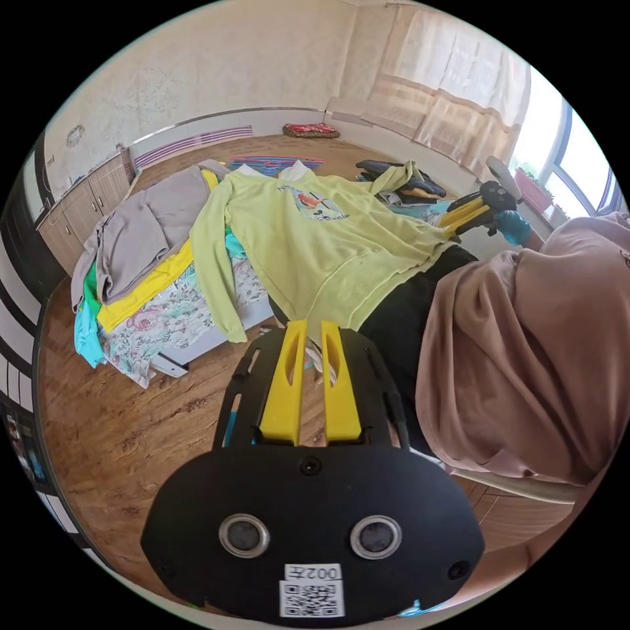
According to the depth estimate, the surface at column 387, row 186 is 54 cm from the camera.
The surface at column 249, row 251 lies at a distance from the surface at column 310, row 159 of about 74 cm.
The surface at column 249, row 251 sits 34 cm from the camera.
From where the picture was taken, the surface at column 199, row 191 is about 40 cm away.
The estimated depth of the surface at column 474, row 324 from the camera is 16 cm.
